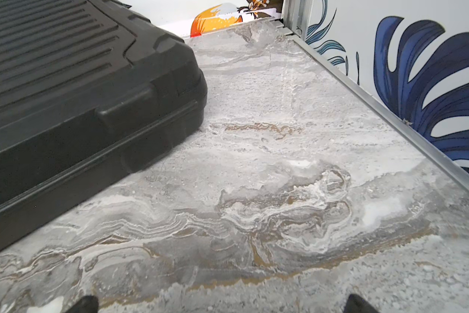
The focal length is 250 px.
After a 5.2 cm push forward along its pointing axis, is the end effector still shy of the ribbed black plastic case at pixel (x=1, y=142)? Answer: Yes.
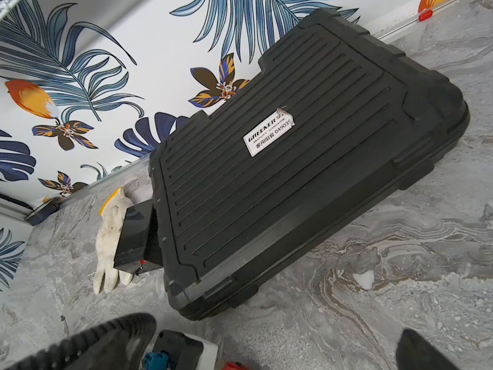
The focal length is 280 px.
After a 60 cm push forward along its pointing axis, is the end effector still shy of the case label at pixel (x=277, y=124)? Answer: No.
